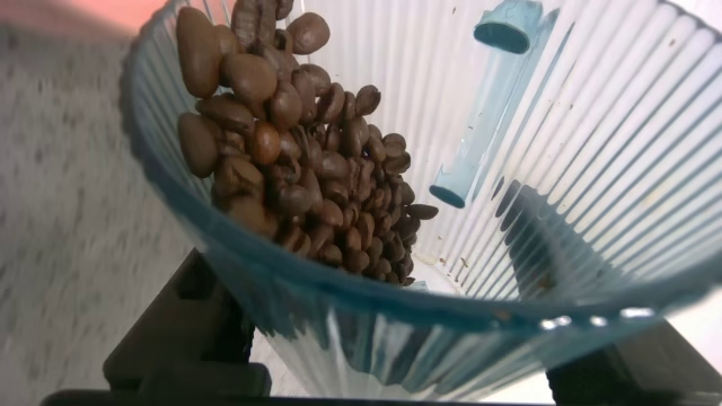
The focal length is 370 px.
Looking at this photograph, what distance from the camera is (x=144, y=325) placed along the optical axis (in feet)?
0.231

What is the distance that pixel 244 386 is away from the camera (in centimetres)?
6.0

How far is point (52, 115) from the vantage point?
132mm

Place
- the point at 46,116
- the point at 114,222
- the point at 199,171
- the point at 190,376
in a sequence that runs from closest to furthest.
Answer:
the point at 190,376
the point at 199,171
the point at 46,116
the point at 114,222

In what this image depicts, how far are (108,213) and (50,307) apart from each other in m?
0.040

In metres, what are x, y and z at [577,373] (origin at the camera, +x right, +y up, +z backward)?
(0.046, -0.035, -0.076)

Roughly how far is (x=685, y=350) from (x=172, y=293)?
4.04 inches

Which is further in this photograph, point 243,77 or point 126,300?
point 126,300

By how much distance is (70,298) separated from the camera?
0.445 feet

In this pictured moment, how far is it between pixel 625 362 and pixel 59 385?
0.174 metres

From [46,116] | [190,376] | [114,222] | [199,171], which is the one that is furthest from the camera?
[114,222]

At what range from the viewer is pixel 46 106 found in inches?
5.12

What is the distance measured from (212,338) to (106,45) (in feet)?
0.477

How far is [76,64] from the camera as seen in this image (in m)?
0.140

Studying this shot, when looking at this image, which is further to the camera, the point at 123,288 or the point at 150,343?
the point at 123,288

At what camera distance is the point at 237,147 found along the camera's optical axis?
9.0 centimetres

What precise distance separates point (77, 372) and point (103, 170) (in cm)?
7.8

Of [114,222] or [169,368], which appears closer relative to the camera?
[169,368]

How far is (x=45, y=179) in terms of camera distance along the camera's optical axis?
129 millimetres

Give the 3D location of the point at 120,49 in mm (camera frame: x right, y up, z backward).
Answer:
(-103, 68, -157)

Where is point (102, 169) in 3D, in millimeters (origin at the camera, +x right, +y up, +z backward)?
(-105, 15, -148)

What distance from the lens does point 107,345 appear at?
148 mm

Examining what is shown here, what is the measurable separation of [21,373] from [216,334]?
10.3cm
